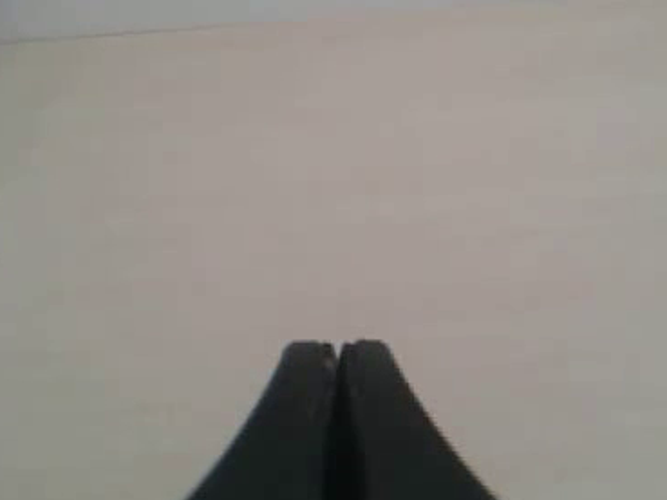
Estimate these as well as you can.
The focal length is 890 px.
The surface at (512,83) and the surface at (58,190) sit about 11.5 inches from each other.
The camera is separated from the surface at (407,475) by 3.4 inches.
Of the two, the surface at (512,83) and the surface at (161,345), the one nearest the camera is the surface at (161,345).
From the look of it, the surface at (58,190) is 19.5 inches from the camera.
The z-distance from the camera to the surface at (111,85) is 23.6 inches.
When the surface at (172,134) and the surface at (161,275) are compared by distance to the camera, the closer is the surface at (161,275).
The surface at (161,345) and the surface at (407,475) are 12.7 inches apart.
From the surface at (161,275) to the surface at (111,85) it is 8.6 inches.
